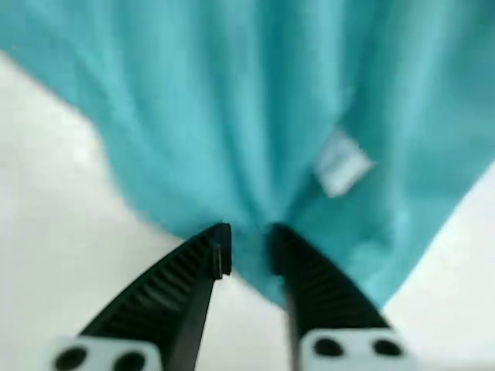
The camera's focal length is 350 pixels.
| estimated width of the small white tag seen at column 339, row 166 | 1.9 cm. |
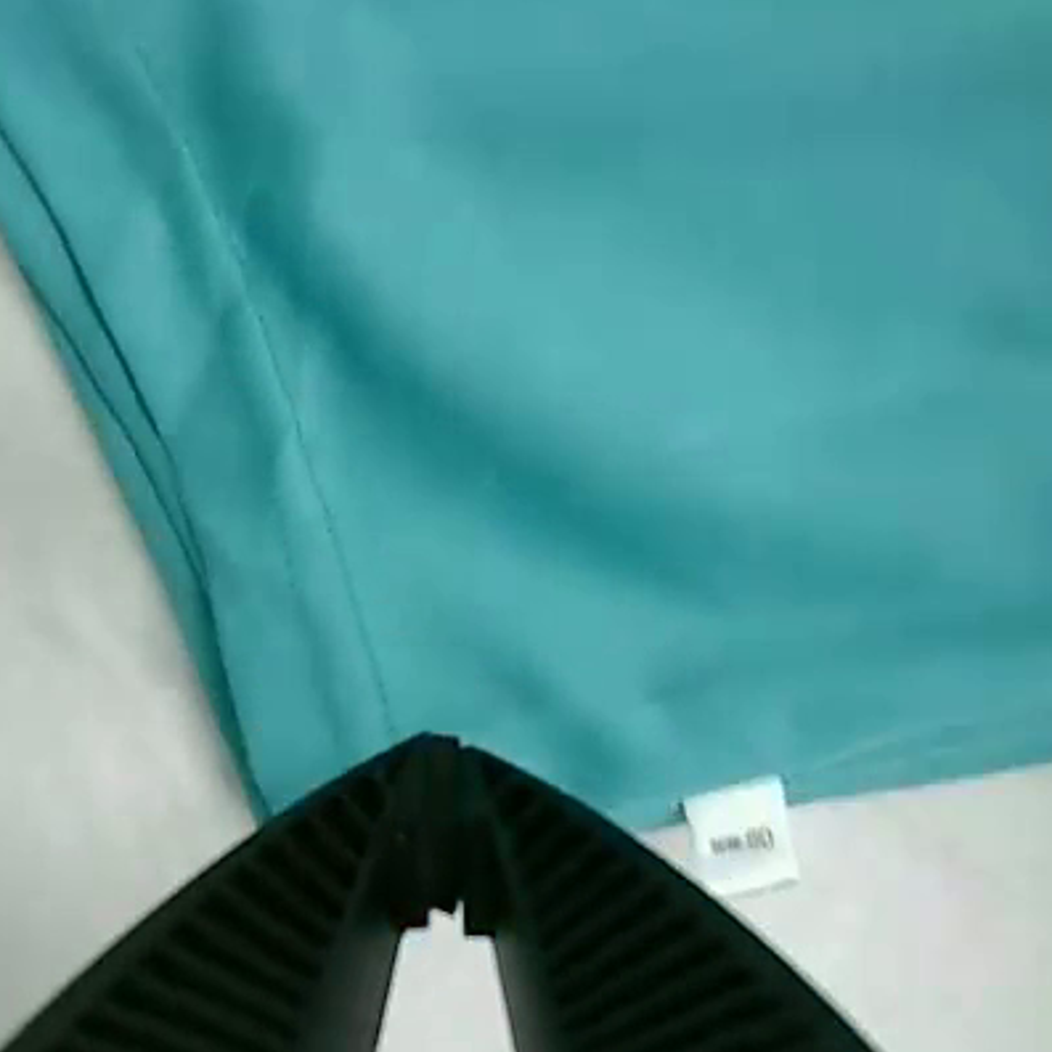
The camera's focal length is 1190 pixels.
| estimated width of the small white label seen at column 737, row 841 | 1.5 cm. |
